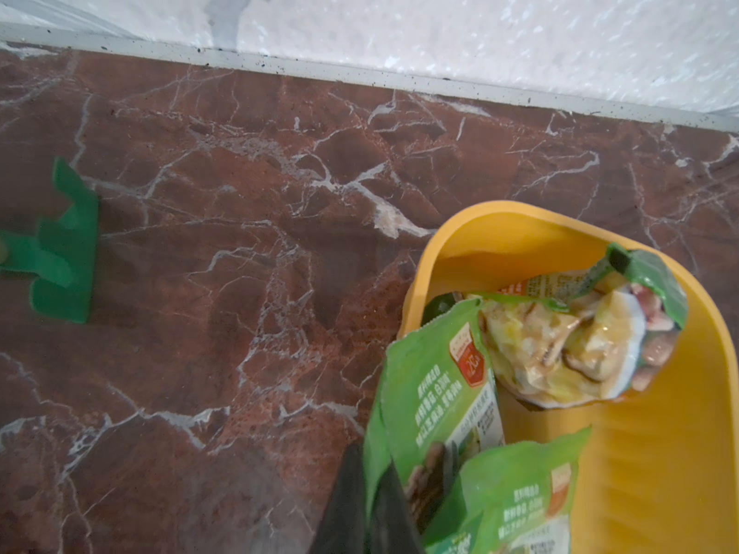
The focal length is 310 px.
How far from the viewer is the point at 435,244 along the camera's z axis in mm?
141

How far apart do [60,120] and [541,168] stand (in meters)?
0.333

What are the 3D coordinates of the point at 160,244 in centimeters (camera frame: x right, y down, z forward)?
(-12.6, -1.8, 18.6)

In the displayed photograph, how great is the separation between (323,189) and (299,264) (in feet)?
0.170

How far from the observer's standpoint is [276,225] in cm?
20.0

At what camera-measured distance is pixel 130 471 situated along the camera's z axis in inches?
6.21

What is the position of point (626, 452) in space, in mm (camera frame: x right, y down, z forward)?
(145, 92, 178)

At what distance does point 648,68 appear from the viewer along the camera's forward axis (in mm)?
277

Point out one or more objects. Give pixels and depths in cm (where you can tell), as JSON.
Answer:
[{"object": "red-brown marble tabletop", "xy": [244, 312], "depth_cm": 18.5}, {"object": "shallow yellow plastic tub", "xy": [681, 469], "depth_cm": 15.2}, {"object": "flat glossy green condiment packet", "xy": [436, 398]}]

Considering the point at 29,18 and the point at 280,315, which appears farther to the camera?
the point at 29,18

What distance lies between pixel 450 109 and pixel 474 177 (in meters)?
0.056

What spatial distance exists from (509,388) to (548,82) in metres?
0.262

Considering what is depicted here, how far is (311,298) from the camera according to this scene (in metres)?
0.193

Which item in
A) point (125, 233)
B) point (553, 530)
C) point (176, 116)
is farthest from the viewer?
point (176, 116)

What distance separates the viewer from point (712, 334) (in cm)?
15.4

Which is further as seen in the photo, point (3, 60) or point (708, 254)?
point (708, 254)

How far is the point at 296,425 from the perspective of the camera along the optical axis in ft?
0.576

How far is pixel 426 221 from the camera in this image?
21.8 cm
